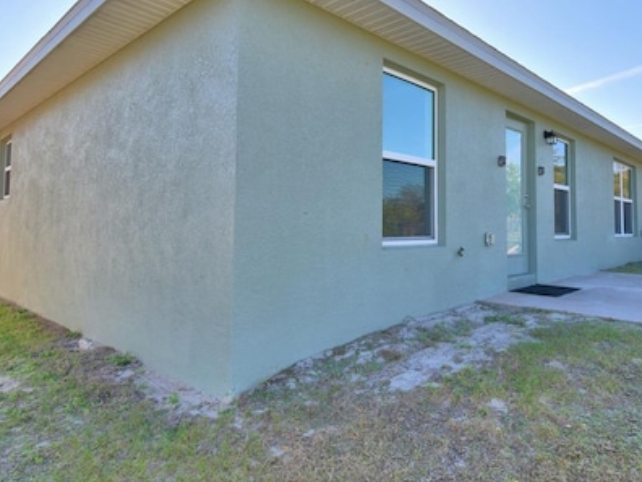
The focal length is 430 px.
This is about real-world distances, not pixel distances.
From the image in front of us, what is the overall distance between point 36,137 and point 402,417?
690 centimetres

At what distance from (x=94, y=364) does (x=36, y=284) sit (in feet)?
10.1

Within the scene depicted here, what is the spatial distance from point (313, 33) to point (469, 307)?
11.3 ft

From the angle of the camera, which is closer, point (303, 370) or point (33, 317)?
point (303, 370)

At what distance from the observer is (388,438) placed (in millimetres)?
2447

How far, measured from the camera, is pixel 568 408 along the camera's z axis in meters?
2.48

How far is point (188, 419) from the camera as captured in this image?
9.87 ft

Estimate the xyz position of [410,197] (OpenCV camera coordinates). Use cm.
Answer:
(101, -49, 457)

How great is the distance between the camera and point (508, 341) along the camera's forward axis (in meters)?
3.70

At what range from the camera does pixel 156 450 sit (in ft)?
8.73

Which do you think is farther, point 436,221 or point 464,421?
point 436,221

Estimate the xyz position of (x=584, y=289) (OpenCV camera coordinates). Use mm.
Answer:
(3987, 742, 5964)

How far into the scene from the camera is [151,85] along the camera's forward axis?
4.13m

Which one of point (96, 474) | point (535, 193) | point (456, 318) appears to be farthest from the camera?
point (535, 193)

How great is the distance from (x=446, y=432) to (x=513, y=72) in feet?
14.2

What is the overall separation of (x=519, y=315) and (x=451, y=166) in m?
1.84

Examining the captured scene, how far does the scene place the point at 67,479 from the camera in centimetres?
249

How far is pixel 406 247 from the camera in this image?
14.3 ft

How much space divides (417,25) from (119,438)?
382 cm

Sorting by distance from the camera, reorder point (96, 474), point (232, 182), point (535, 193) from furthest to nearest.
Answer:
1. point (535, 193)
2. point (232, 182)
3. point (96, 474)

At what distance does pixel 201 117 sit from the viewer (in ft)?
11.2

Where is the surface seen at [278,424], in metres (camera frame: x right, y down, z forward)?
(-0.22, 1.08, 2.76)

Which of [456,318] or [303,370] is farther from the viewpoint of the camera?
[456,318]
